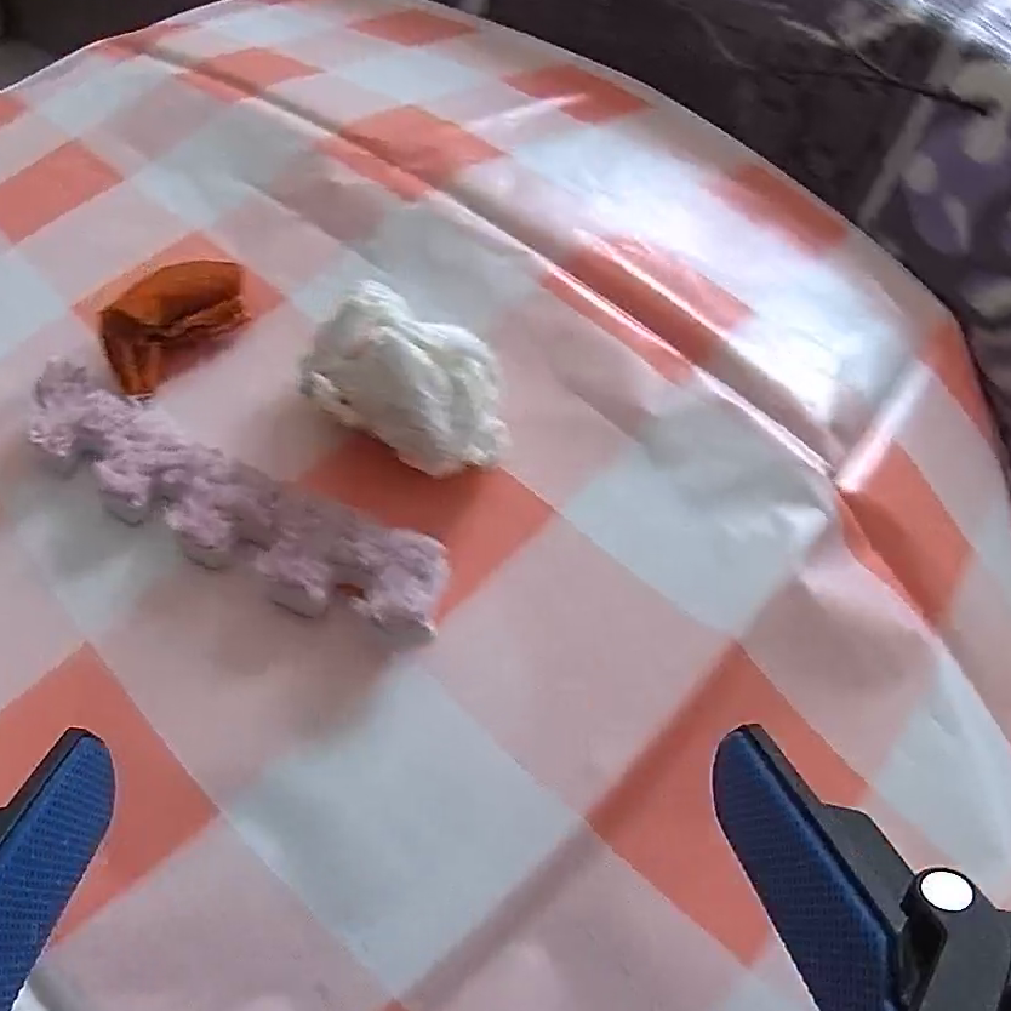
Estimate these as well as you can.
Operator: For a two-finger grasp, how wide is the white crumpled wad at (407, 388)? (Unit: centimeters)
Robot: 3 cm.
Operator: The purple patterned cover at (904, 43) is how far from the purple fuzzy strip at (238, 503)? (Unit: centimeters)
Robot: 37 cm.
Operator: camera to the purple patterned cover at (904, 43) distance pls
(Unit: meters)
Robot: 0.25 m.
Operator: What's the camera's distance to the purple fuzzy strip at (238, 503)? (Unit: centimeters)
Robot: 18 cm.
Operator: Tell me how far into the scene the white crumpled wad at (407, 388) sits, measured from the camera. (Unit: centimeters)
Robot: 17 cm.
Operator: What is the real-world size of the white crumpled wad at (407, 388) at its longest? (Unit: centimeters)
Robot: 6 cm.
